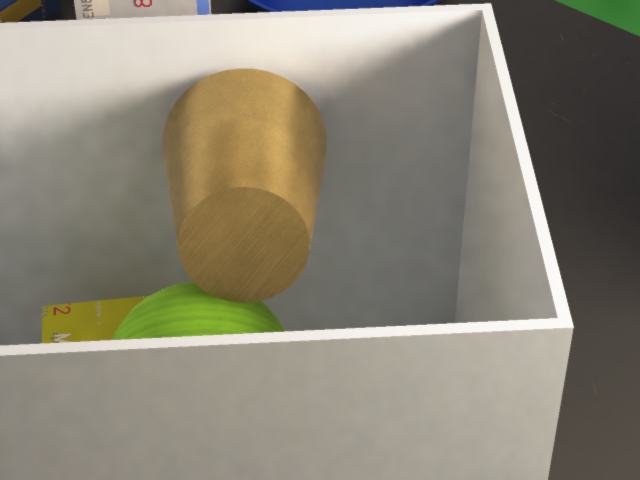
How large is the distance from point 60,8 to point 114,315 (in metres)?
0.391

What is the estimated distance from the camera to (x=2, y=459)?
1.825ft

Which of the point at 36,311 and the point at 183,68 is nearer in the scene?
the point at 183,68

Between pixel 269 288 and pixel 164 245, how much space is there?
0.149 m

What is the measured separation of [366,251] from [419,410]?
8.77 inches

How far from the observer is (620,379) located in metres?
0.797

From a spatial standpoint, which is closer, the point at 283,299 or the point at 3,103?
the point at 3,103

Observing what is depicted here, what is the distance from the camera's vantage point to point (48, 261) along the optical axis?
2.484 ft

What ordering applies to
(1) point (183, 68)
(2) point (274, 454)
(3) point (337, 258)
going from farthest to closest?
(3) point (337, 258)
(1) point (183, 68)
(2) point (274, 454)

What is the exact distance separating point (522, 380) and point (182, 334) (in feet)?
0.481

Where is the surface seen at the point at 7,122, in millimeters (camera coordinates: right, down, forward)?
(-147, -55, 693)

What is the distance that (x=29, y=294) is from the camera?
30.42 inches

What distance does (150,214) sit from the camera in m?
0.739

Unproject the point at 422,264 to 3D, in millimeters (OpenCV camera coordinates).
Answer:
(54, 13, 776)

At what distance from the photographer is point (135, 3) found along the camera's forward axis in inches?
29.43

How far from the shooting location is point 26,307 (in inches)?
30.68

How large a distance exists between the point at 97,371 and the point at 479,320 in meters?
0.248

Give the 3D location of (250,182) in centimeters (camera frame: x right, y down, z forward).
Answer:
(-2.8, -2.3, 59.9)

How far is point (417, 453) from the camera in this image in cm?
57.0

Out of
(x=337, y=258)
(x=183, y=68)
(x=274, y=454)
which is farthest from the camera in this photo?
(x=337, y=258)

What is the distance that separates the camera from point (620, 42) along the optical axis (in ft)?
3.336

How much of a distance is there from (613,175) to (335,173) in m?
0.257

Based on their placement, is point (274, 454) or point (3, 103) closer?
point (274, 454)
